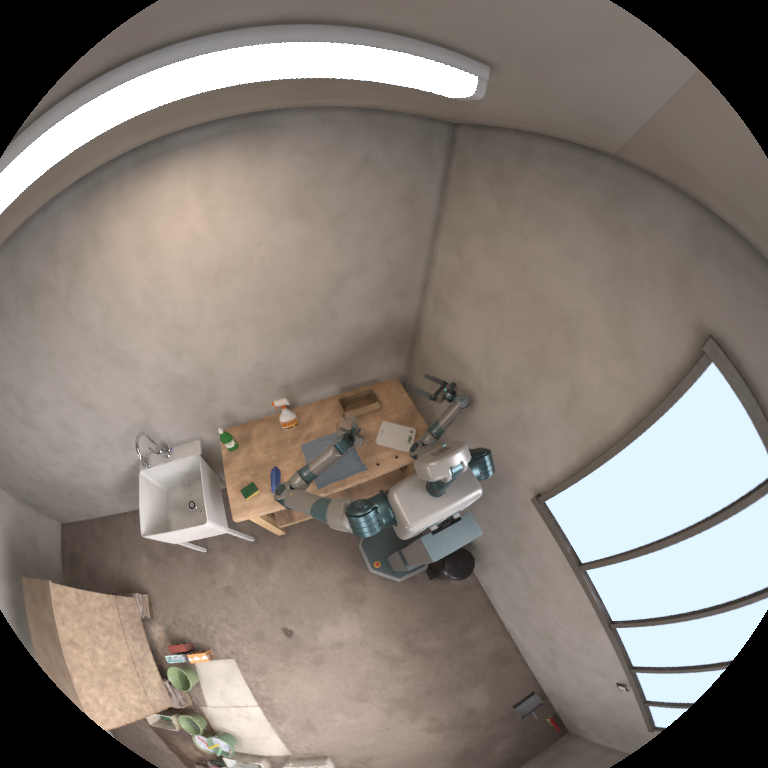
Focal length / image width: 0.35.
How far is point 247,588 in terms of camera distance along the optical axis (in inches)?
60.44

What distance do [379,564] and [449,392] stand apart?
1314 mm

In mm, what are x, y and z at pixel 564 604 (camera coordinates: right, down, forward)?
(961, 1174, 847)

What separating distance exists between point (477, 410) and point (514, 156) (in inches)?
45.65

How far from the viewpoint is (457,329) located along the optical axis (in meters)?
1.286

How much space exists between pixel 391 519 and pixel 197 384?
1.190 metres

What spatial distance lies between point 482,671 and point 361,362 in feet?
8.812

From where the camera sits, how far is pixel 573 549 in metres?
0.808

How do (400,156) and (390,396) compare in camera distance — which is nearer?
(400,156)

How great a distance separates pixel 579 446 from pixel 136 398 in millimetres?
2086

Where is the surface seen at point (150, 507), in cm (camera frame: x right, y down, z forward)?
(-159.7, 84.5, 120.2)

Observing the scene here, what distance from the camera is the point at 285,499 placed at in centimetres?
98.1

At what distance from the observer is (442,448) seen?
71.7 cm

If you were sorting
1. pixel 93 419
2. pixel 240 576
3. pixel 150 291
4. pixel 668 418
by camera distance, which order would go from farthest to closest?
pixel 240 576 → pixel 93 419 → pixel 150 291 → pixel 668 418

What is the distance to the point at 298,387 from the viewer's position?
1582 mm

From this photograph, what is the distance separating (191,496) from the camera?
4.892 ft

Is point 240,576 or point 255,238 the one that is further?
point 240,576

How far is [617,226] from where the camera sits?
43.1cm

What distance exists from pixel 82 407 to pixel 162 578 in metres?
1.734

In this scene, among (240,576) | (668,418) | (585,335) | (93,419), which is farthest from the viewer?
(240,576)

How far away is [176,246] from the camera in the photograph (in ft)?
2.307

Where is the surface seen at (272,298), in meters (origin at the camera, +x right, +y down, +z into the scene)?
(-0.498, -0.382, 1.087)

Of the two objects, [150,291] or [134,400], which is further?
[134,400]
